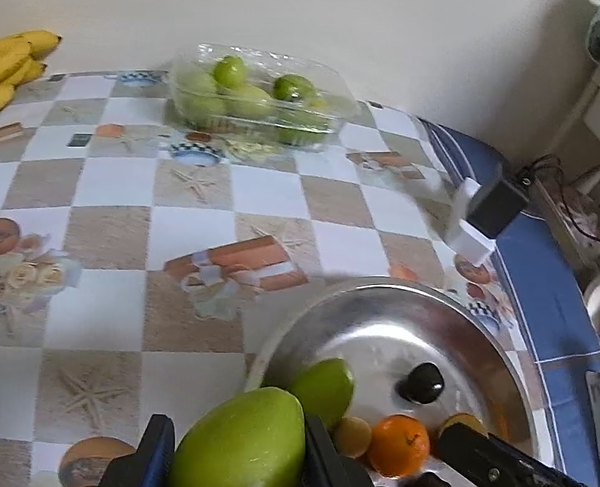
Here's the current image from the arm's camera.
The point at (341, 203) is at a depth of 36.1 cm.
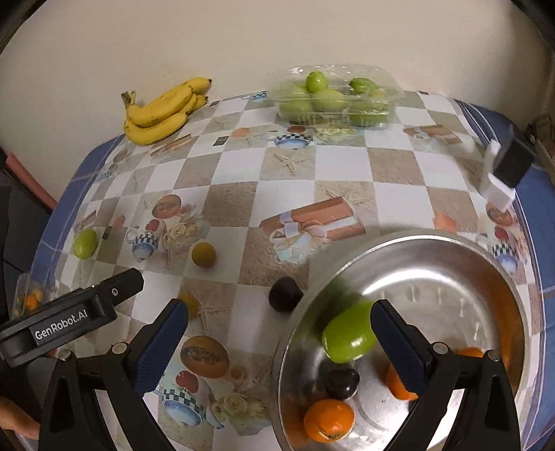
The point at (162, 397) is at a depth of 15.1 cm.
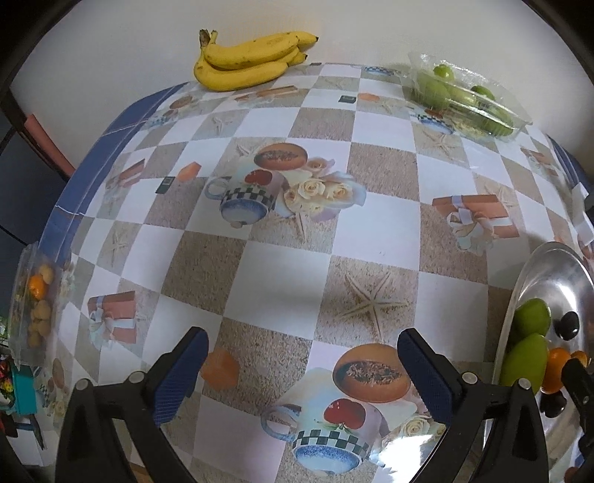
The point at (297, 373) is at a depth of 13.5 cm.
